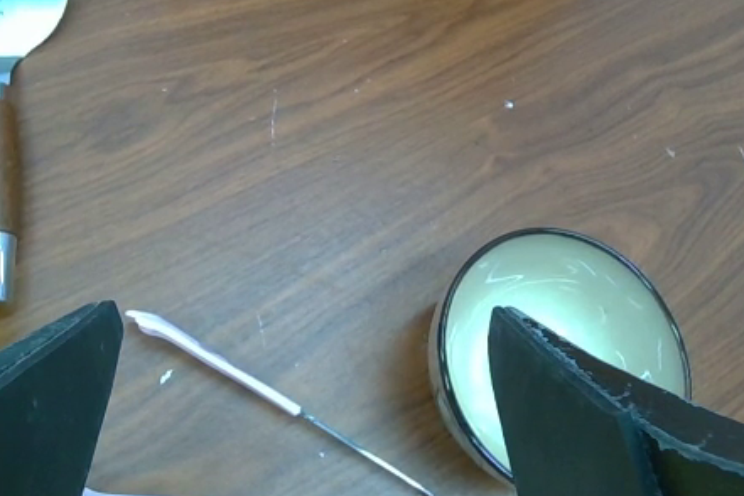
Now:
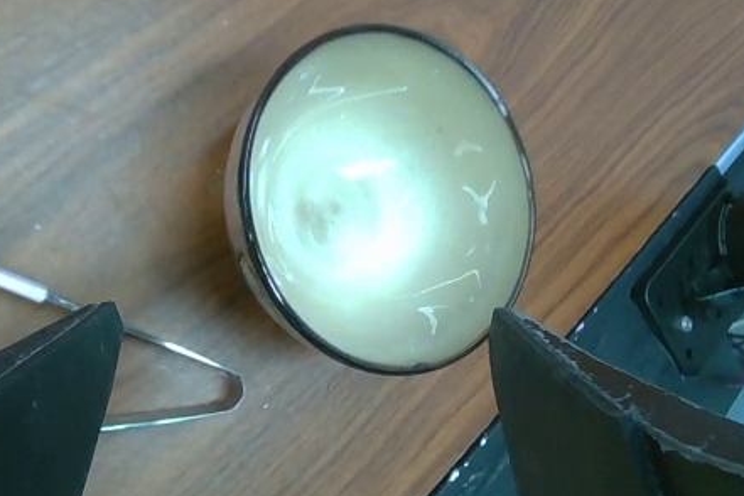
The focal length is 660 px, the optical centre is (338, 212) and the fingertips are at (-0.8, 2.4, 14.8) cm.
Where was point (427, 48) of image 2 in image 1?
[585, 245]
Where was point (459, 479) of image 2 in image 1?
out of view
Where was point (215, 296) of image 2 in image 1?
[419, 431]
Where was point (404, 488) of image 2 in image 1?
out of view
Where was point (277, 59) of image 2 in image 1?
[469, 253]
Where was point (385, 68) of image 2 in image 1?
[550, 261]
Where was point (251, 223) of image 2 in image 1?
[446, 368]
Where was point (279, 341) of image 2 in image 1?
[467, 476]
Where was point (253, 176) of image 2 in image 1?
[449, 337]
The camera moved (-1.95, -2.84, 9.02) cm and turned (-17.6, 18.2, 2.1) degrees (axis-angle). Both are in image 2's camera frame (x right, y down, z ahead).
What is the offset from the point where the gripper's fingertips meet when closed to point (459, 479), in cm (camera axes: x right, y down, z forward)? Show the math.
In image 1: out of view, so can't triangulate
Estimated depth ≈ 31.9 cm
Right of the camera = (x − centre x) × depth / focal length = (459 − 338) × 31.9 / 660 = 5.8 cm
Down from the camera = (y − centre y) × depth / focal length = (479 − 212) × 31.9 / 660 = 12.9 cm
From the fingertips = (right, down, depth) − fingertips = (5.8, 12.9, 31.9) − (-0.8, 2.4, 14.8) = (6.6, 10.5, 17.1) cm
Would closing now pinch that exact spot? no
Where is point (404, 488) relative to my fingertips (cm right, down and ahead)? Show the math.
In image 1: out of view, so can't triangulate
Estimated depth ≈ 30.6 cm
Right of the camera = (x − centre x) × depth / focal length = (404 − 338) × 30.6 / 660 = 3.1 cm
Down from the camera = (y − centre y) × depth / focal length = (488 − 212) × 30.6 / 660 = 12.8 cm
From the fingertips = (right, down, depth) − fingertips = (3.1, 12.8, 30.6) − (-0.8, 2.4, 14.8) = (3.9, 10.4, 15.8) cm
Would closing now pinch that exact spot? no
